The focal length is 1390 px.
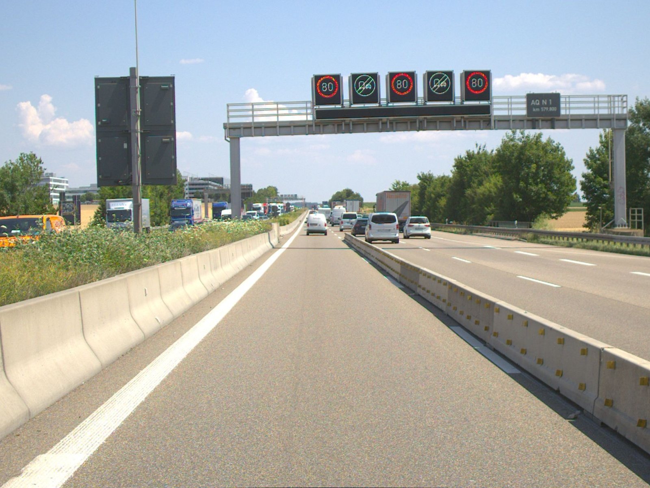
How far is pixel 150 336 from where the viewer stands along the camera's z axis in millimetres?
16861

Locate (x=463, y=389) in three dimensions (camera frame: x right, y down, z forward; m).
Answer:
(1.26, 1.31, 12.65)

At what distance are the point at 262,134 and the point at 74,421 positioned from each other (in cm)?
6160

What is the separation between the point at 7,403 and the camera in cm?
991

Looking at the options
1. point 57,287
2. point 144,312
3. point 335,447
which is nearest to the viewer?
point 335,447

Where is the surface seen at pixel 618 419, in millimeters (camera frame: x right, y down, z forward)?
(2102, 1246, 9979)

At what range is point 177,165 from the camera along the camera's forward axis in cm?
3182

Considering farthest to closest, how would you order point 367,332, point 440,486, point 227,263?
point 227,263, point 367,332, point 440,486

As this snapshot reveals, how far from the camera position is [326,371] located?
46.2ft

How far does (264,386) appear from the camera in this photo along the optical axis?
12.9m

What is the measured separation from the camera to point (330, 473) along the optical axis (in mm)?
8413

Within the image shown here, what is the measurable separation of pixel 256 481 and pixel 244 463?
0.57m

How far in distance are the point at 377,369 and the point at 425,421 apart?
3612 mm

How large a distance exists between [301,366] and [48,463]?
599 cm

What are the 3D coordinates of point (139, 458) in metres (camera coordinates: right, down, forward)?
(-1.19, 1.37, 8.95)

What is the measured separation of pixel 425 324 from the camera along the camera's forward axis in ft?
66.2

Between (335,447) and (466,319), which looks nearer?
(335,447)

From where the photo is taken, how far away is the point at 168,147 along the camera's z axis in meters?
31.8

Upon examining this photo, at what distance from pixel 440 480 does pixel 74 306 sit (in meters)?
5.81

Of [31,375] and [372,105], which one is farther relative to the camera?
[372,105]

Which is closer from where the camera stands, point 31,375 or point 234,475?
point 234,475

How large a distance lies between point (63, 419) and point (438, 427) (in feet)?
9.43

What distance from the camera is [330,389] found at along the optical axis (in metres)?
12.5
